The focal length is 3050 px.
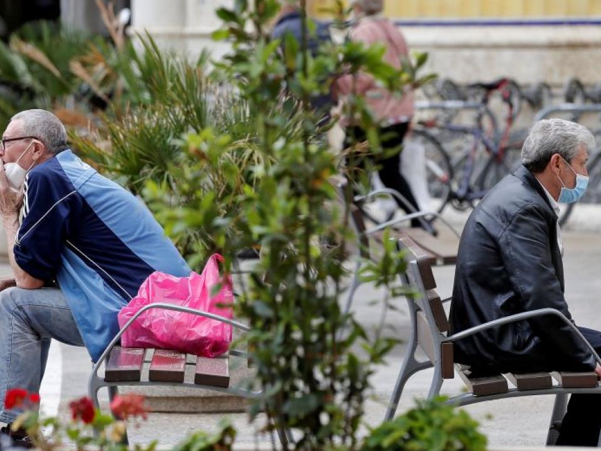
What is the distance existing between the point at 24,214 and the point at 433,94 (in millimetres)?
19473

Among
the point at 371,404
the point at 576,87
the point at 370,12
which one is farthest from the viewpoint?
the point at 576,87

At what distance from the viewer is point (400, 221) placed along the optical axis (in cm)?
1516

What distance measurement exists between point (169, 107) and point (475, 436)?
758 centimetres

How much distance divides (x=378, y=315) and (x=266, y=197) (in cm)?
1136

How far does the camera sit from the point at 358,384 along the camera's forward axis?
23.1 feet

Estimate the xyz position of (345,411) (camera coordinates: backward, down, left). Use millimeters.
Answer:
(-7059, 431, -105)

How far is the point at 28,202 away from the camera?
10781mm

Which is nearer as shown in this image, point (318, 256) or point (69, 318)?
point (318, 256)

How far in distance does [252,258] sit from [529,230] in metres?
6.52

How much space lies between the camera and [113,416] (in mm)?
7520

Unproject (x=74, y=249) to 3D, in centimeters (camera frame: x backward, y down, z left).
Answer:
(-1094, 9, 81)

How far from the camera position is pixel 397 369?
15.3m

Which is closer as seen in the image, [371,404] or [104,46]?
[371,404]

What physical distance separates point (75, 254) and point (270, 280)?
3.96m

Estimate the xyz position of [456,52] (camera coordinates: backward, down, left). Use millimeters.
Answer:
(-30217, -1716, -1549)

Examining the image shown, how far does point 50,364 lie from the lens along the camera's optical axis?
1541cm

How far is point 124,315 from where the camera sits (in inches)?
414

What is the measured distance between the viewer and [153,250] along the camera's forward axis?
36.5ft

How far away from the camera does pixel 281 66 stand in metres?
6.98

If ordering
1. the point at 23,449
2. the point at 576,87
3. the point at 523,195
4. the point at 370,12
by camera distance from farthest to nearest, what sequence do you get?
1. the point at 576,87
2. the point at 370,12
3. the point at 523,195
4. the point at 23,449

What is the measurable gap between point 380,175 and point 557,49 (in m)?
8.05

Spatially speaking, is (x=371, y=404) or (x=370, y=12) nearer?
(x=371, y=404)
